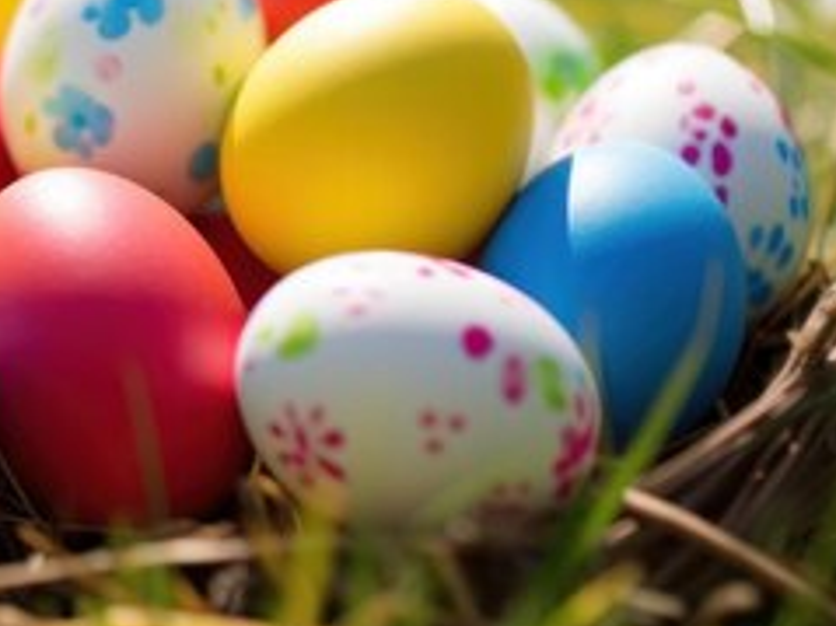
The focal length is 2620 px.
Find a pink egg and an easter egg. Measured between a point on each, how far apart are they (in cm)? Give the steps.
Pink egg: at (103, 347), depth ≈ 40.8 cm
Easter egg: at (414, 393), depth ≈ 38.7 cm
Offset in the image plane ≈ 4.6 cm
Depth offset = 40.8 − 38.7 = 2.1 cm
Total distance = √(offset in the image plane² + depth offset²) = √(4.6² + 2.1²) = 5.1 cm
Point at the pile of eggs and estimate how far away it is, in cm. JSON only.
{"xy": [176, 236], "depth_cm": 43.0}
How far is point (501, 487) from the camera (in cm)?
38.4
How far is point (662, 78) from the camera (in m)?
0.470
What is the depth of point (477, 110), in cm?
44.2
